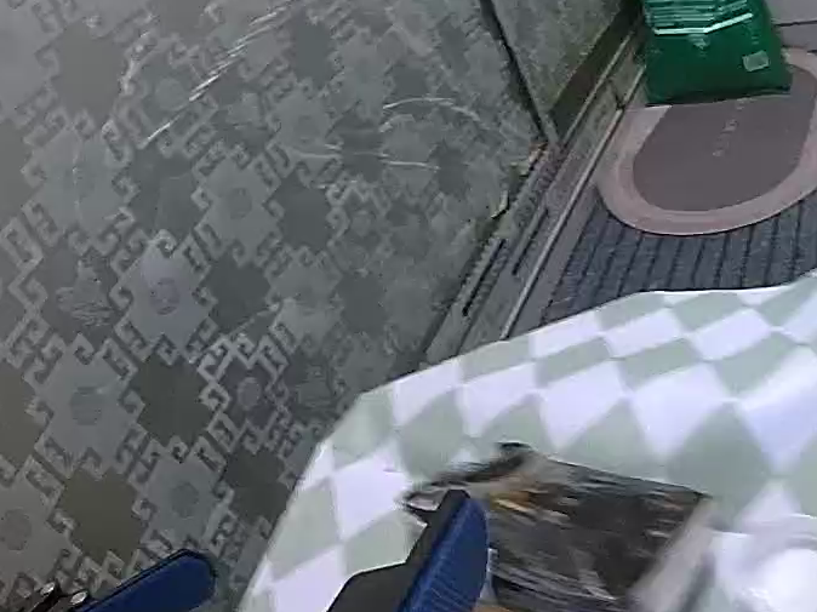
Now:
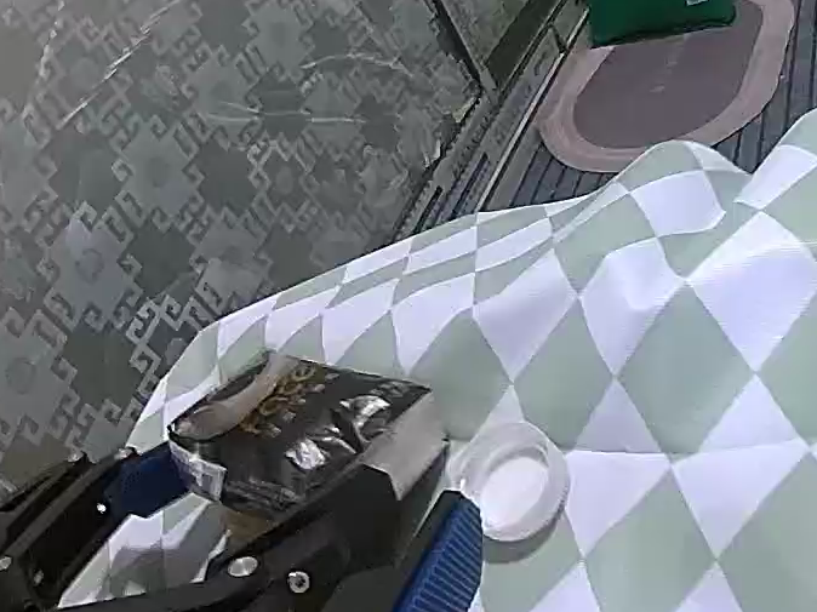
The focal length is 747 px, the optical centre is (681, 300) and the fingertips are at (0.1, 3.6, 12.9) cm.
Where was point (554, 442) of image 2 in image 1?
out of view
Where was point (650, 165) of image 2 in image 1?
out of view
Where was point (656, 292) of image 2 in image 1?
out of view
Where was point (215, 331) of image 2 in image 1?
[385, 398]
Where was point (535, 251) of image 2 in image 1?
[768, 345]
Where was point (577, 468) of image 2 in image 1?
out of view
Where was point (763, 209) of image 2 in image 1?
out of view
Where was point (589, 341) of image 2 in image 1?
out of view
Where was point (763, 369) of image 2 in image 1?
out of view
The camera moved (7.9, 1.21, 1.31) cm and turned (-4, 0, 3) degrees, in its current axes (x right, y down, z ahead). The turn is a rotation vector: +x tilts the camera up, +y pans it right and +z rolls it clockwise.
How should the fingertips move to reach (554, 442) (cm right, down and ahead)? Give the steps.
Same point in image 1: out of view, so can't triangulate
Depth by eye ≈ 19.3 cm
Right of the camera = (x - centre x) · depth / focal length = (554 - 681) · 19.3 / 747 = -3.3 cm
Down from the camera = (y - centre y) · depth / focal length = (442 - 300) · 19.3 / 747 = 3.7 cm
Offset = (right, down, depth) - fingertips = (-3.3, 3.7, 19.3) - (0.1, 3.6, 12.9) = (-3.4, 0.1, 6.4) cm
Between the fingers? no
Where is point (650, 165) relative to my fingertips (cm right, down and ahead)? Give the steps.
Same point in image 1: out of view, so can't triangulate
Depth by eye ≈ 26.4 cm
Right of the camera = (x - centre x) · depth / focal length = (650 - 681) · 26.4 / 747 = -1.1 cm
Down from the camera = (y - centre y) · depth / focal length = (165 - 300) · 26.4 / 747 = -4.8 cm
Offset = (right, down, depth) - fingertips = (-1.1, -4.8, 26.4) - (0.1, 3.6, 12.9) = (-1.2, -8.4, 13.5) cm
Between the fingers? no
